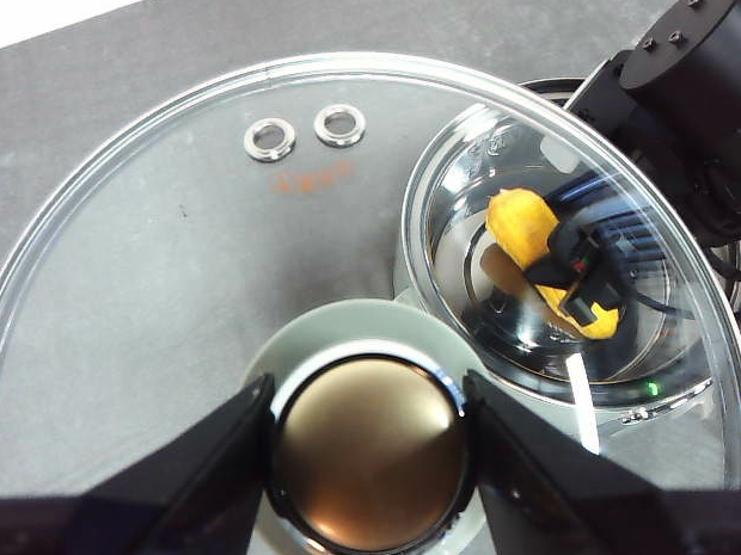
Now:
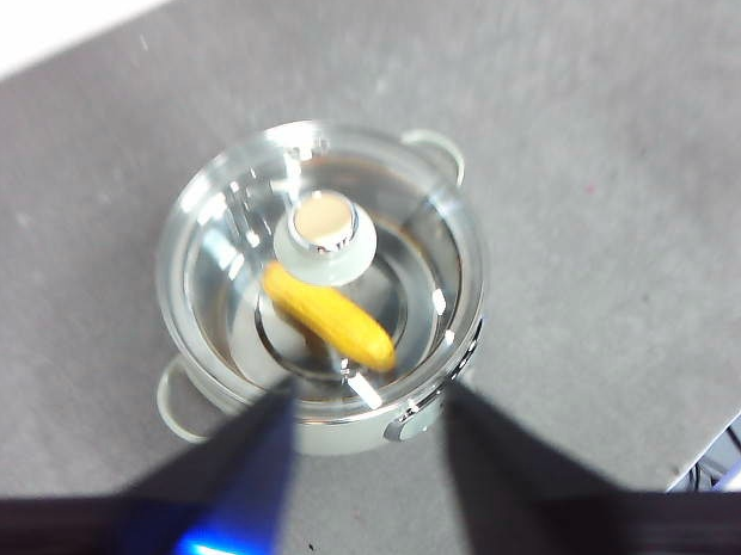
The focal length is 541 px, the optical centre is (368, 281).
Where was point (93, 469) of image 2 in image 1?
hidden
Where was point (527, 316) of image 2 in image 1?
out of view
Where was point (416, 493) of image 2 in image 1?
hidden
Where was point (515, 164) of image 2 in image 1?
out of view
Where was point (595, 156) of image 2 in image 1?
out of view
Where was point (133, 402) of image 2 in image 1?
hidden
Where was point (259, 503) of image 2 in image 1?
on the gripper
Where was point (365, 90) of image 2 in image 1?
[619, 39]
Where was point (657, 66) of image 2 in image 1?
out of view
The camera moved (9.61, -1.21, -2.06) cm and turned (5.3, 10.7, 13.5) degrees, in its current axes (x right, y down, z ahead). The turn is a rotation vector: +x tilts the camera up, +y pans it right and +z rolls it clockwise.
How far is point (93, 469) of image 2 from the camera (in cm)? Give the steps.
In image 1: hidden, so can't triangulate
Estimated depth ≈ 46.5 cm
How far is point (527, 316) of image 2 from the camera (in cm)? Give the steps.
In image 1: out of view, so can't triangulate
Estimated depth ≈ 53.4 cm
